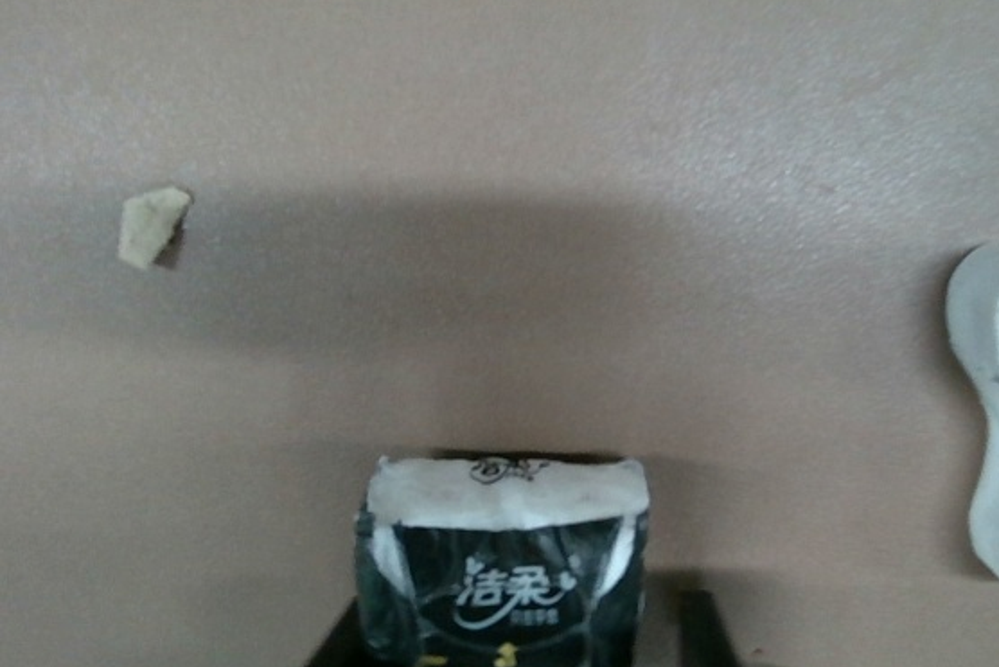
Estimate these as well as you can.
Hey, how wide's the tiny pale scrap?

I'd say 1.1 centimeters.

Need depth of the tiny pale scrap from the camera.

The camera is 13.9 centimeters from the tiny pale scrap.

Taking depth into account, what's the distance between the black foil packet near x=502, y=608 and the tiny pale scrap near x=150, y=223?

I get 10.5 centimeters.

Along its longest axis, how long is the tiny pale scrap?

close to 1.8 centimeters

